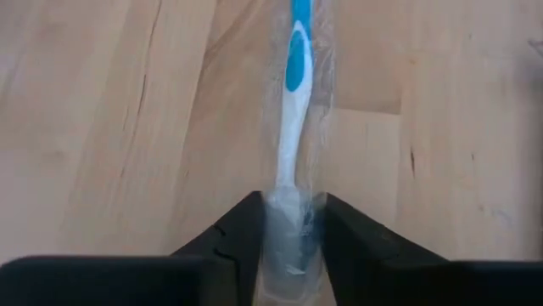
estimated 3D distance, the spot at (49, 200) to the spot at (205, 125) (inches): 2.9
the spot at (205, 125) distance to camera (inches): 4.8
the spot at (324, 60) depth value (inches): 4.9
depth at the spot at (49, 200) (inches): 4.7
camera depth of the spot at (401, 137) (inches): 4.5
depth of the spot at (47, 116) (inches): 5.0
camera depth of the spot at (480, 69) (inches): 4.7
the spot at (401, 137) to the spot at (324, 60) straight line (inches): 1.9
